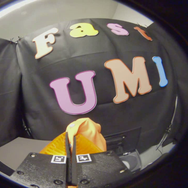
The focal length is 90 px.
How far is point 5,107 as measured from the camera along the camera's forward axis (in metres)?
0.333

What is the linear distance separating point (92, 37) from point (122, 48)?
0.763 ft

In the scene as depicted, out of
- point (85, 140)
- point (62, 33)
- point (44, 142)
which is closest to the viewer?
point (85, 140)

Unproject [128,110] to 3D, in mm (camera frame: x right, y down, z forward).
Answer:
(242, 127, 547)

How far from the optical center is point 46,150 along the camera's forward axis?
2.48 inches

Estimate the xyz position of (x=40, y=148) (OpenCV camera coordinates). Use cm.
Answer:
(-23.1, 30.2, 26.6)

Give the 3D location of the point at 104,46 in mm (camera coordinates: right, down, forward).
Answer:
(97, -363, 497)

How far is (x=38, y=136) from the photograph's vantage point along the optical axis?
53.6cm

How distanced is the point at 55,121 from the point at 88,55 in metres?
0.572

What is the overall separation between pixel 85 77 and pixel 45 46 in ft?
1.452

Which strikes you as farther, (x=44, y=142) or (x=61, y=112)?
(x=61, y=112)

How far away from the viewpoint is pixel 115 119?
55.2 cm

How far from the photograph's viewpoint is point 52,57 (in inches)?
19.43

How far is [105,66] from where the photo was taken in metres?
0.492

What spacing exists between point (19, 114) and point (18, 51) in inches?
28.17

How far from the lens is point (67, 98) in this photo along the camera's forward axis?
1.731ft

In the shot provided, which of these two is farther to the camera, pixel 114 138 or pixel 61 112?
pixel 61 112

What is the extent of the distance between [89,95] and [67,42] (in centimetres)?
45.9

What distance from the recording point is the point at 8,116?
34.4 cm

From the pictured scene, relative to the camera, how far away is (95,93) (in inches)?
20.41

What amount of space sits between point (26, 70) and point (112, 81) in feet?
2.136

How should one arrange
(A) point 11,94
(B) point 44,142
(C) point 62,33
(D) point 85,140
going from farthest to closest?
(C) point 62,33 → (A) point 11,94 → (B) point 44,142 → (D) point 85,140
